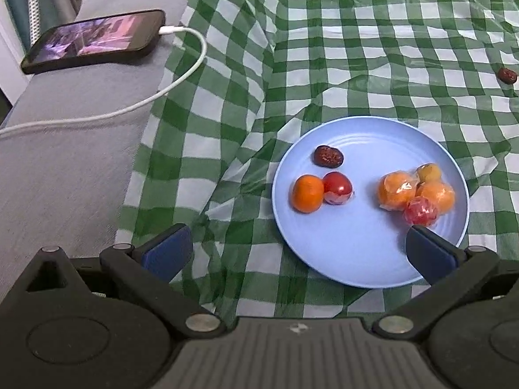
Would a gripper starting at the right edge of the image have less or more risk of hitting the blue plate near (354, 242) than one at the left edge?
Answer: more
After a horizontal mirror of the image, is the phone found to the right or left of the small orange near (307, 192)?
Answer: right
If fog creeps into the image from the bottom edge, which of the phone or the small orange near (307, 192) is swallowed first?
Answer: the small orange
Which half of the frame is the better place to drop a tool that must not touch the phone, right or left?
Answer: right
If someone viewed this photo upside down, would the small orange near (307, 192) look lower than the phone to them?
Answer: no
